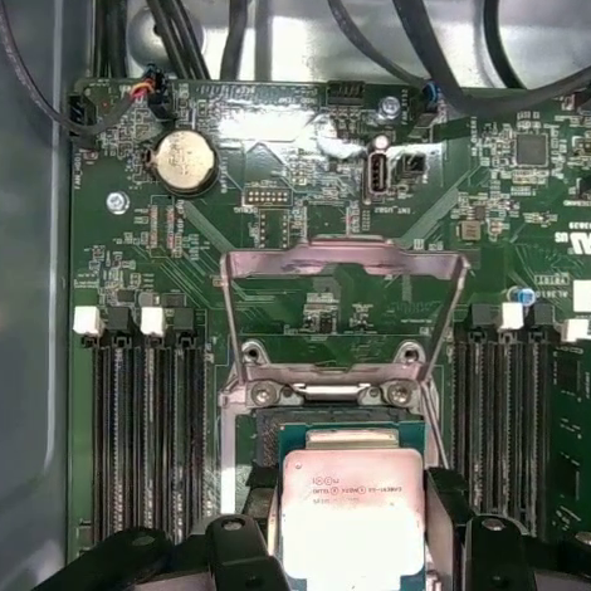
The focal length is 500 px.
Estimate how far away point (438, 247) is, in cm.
17.9
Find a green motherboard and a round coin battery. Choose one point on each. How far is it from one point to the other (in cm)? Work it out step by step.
Green motherboard: pixel (527, 239), depth ≈ 18.1 cm
Round coin battery: pixel (185, 159), depth ≈ 16.9 cm
Gap in the image plane ≈ 12.4 cm
Depth gap = 18.1 - 16.9 = 1.2 cm
Straight-line distance = sqrt(gap in the image plane^2 + depth gap^2) = sqrt(12.4^2 + 1.2^2) = 12.5 cm
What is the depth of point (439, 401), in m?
0.177
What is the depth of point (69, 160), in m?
0.173
